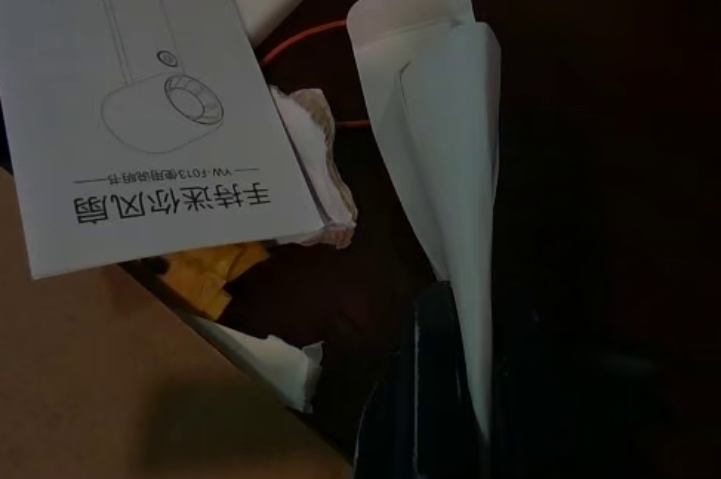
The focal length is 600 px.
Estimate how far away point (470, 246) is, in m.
0.086
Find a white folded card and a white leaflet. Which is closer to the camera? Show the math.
White folded card: at (443, 184), depth ≈ 9.7 cm
White leaflet: at (147, 96), depth ≈ 12.4 cm
Comparison: 9.7 < 12.4
Closer: white folded card
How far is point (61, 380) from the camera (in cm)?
10.3
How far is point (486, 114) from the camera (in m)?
0.096
